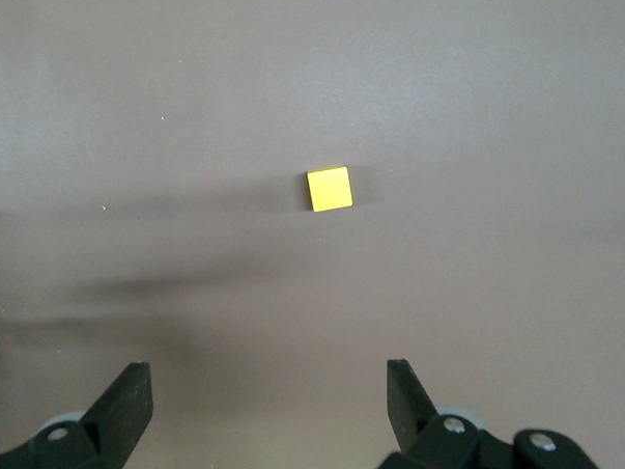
Q: Is the block less than 20 in from where the fingers end?
A. Yes
B. No
A: A
